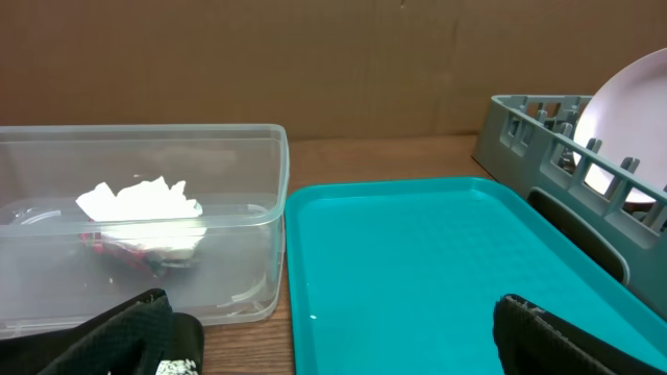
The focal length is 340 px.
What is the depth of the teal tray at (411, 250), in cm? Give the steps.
True span ≈ 30.5 cm
Edges: (290, 277), (607, 274)
Apparent span = √((607 - 290)² + (277 - 274)²) = 317 px
Distance = focal length × true span / apparent span = 340 × 30.5 / 317 = 32.7 cm
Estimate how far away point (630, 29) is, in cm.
60.9
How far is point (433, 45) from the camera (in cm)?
56.7
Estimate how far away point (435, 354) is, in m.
0.261
